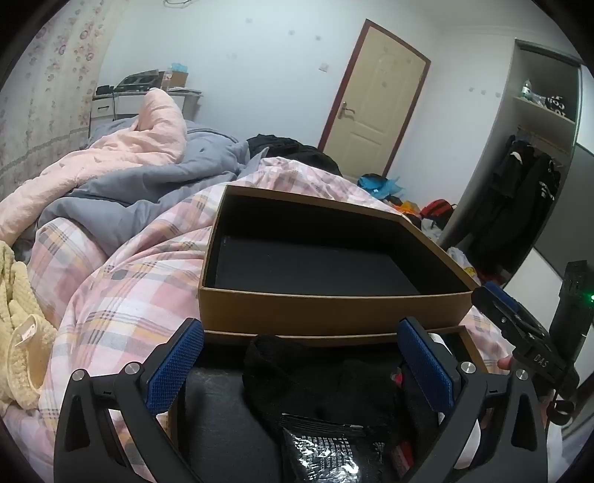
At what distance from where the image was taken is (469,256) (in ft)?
3.532

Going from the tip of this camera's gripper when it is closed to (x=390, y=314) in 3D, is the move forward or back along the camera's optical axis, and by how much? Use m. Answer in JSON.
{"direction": "forward", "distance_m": 0.025}

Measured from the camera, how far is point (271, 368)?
12.3cm

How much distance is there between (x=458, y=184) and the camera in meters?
1.364

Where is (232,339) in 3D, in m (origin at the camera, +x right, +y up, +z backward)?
(-0.044, -0.058, -0.136)

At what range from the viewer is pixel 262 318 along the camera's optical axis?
0.439 feet

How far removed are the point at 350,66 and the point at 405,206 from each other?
51.68 inches

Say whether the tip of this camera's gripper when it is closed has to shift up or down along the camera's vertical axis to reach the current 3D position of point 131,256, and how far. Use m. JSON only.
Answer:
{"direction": "up", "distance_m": 0.029}

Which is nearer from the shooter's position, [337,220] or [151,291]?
[151,291]

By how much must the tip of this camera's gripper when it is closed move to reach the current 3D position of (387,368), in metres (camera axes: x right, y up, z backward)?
(0.075, -0.065, -0.036)

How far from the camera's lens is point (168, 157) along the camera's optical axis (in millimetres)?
342

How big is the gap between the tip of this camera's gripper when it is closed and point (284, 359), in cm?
3.6

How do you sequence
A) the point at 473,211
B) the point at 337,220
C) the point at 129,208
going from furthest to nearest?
the point at 473,211
the point at 337,220
the point at 129,208

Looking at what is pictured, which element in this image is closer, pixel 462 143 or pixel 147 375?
pixel 147 375

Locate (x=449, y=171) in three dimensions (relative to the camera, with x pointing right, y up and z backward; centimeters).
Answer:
(118.6, 62.8, -144.5)

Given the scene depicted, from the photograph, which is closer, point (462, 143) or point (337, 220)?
point (337, 220)

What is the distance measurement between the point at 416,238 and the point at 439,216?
134.1 centimetres

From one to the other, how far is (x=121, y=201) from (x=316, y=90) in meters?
1.843

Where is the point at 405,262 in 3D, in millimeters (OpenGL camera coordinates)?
(167, -18, -333)

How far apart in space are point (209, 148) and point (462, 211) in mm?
1169

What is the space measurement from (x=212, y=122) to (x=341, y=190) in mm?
1391

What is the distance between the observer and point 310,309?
0.441ft

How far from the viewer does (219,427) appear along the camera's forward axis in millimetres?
97

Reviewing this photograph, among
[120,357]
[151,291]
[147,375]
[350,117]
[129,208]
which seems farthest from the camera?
[350,117]

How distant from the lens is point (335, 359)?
0.516 ft

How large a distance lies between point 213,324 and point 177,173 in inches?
11.40

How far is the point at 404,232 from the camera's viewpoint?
340mm
